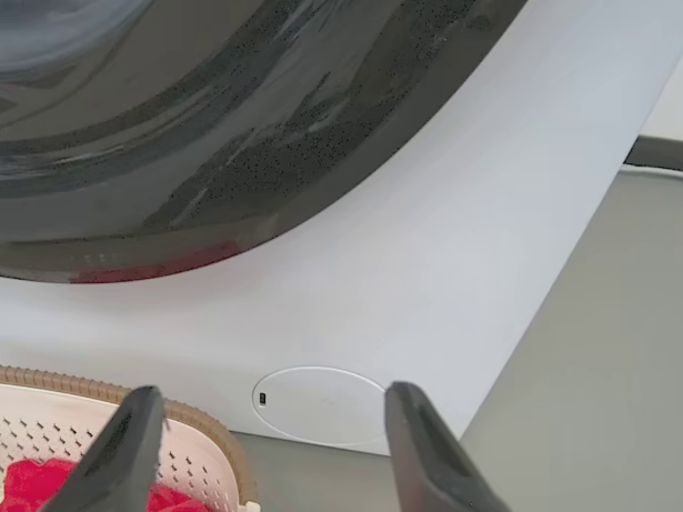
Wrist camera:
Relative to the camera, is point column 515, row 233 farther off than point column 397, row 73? yes
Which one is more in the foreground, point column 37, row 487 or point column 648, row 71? point column 648, row 71
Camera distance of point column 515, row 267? about 30.5 cm
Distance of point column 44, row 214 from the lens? about 28.2 cm
